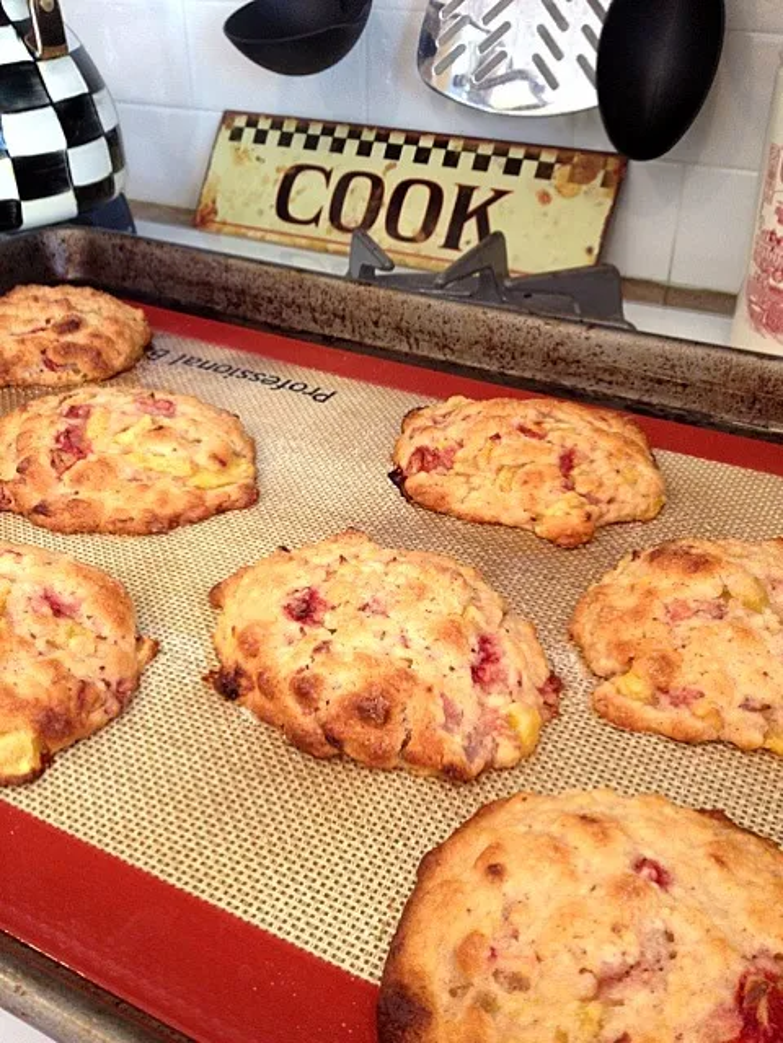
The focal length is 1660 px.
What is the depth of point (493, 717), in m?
0.41
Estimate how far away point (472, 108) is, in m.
0.59
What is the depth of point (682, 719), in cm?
40.7
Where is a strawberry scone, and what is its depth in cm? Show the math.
Pixel: (382, 657)
Edges: (212, 605), (555, 709)
Size in pixels = √((555 − 212)² + (709 − 605)²) = 358 px
True size ≈ 9.0 cm
Distance from the camera = focal length × true size / size in pixels = 1660 × 9.0 / 358 = 41.7 cm
